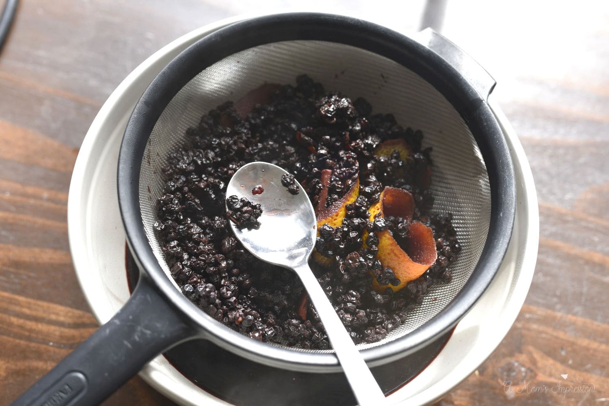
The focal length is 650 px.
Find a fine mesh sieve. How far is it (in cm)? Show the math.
Pixel: (350, 81)
Edges: (185, 86), (489, 188)
Span in the image = sqrt((489 - 185)**2 + (188 - 86)**2) = 321 px
True span ~ 17.9 cm
Distance from the camera = focal length * true span / span in the image = 650 * 17.9 / 321 = 36.2 cm
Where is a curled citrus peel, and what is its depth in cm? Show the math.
Pixel: (415, 240)
Edges: (393, 187), (409, 281)
Span in the image = sqrt((409 - 393)**2 + (281 - 187)**2) = 95 px
True span ~ 5.0 cm
Distance from the camera = focal length * true span / span in the image = 650 * 5.0 / 95 = 34.2 cm
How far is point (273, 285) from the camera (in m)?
0.334
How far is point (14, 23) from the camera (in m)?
0.430
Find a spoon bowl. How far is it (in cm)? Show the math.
Pixel: (276, 217)
Edges: (249, 164), (298, 263)
Span in the image = sqrt((298 - 249)**2 + (263 - 164)**2) = 110 px
True span ~ 5.8 cm
Distance from the camera = focal length * true span / span in the image = 650 * 5.8 / 110 = 34.3 cm
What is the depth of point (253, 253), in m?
0.333
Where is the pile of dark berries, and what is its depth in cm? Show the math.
Pixel: (303, 153)
Edges: (159, 199), (454, 234)
Span in the image = sqrt((454 - 159)**2 + (234 - 199)**2) = 297 px
True span ~ 15.7 cm
Distance from the camera = focal length * true span / span in the image = 650 * 15.7 / 297 = 34.4 cm
